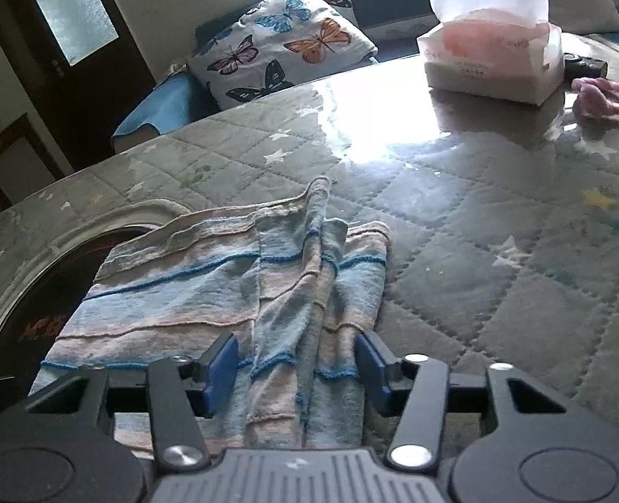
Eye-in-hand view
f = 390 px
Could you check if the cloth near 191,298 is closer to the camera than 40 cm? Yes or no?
Yes.

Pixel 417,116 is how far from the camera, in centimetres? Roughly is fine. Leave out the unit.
32

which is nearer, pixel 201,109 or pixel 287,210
pixel 287,210

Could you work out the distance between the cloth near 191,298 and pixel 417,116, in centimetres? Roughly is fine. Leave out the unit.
24

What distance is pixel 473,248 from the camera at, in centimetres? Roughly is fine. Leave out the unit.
19

